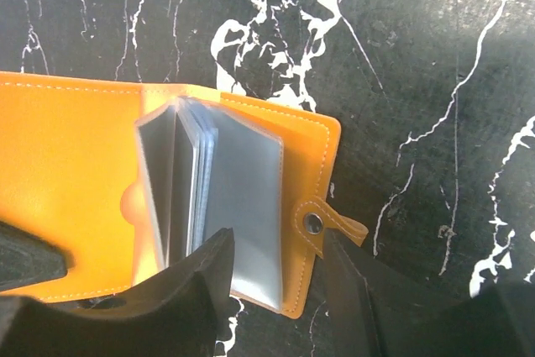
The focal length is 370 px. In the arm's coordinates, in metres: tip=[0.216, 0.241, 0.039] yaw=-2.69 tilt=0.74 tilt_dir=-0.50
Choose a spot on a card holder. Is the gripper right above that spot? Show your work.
Card holder: at (58, 180)
Going straight down, the gripper lands at: (300, 217)
Gap right in the picture ≈ -0.077 m
Gap up in the picture ≈ 0.024 m
Picture right, in the arm's axes = (cos(yaw), sin(yaw)) = (cos(-2.69), sin(-2.69)) = (-0.900, -0.436)
Picture up, in the arm's axes = (-sin(yaw), cos(yaw)) = (0.436, -0.900)
Move = gap right · picture right + gap up · picture up = -0.077 · (-0.900, -0.436) + 0.024 · (0.436, -0.900) = (0.080, 0.012) m
New position = tip + move = (0.216, 0.241) + (0.080, 0.012) = (0.296, 0.253) m
Distance to move = √(0.080² + 0.012²) = 0.081 m
Lined up (within 0.02 m)? 0.081 ≥ 0.02, so no
